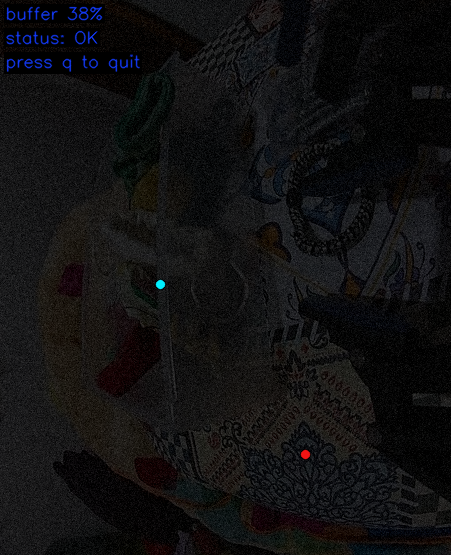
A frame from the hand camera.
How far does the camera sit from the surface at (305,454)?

13.3cm

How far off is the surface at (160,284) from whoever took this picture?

11.7cm

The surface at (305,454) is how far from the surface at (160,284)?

12.9cm

